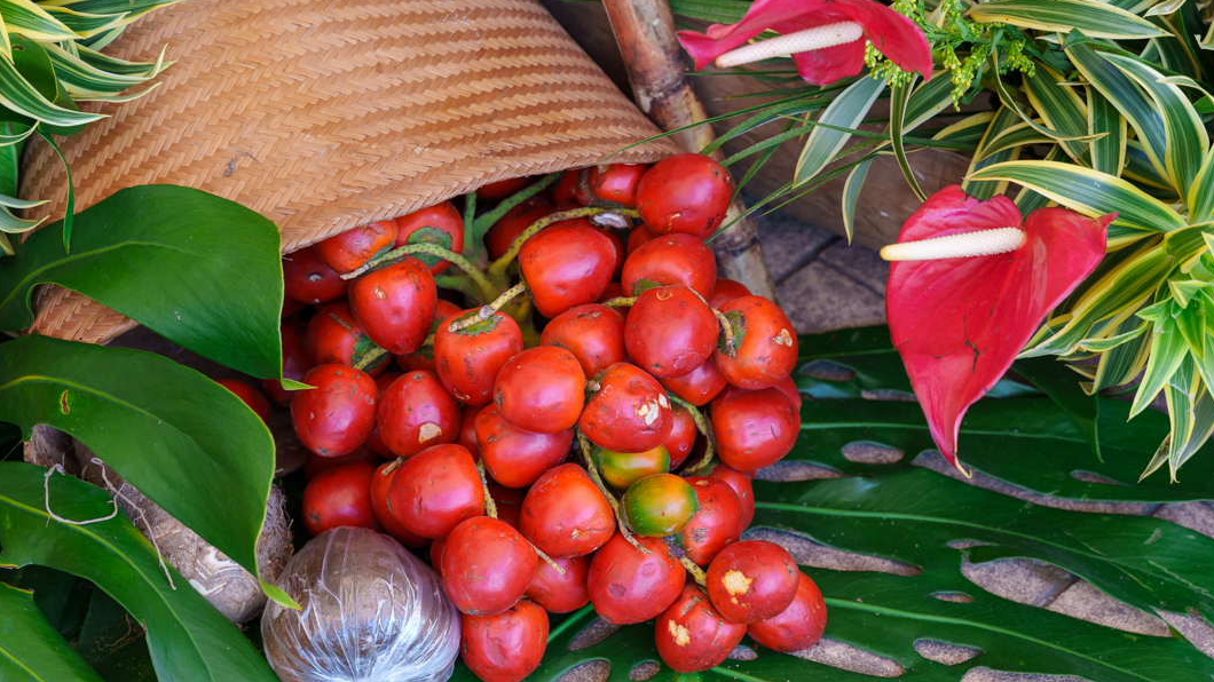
### How broad is the red palm fruit cluster at pixel x=556, y=409 in cm?
26.1

### Give me the direct distance from the red palm fruit cluster at pixel x=556, y=409 to the coconut wrapped in plastic at pixel x=362, y=631. [cm]
14.4

### If I'm looking through this camera, how far away is the variegated dracaena plant at pixel x=1181, y=227 in cm?
60.3

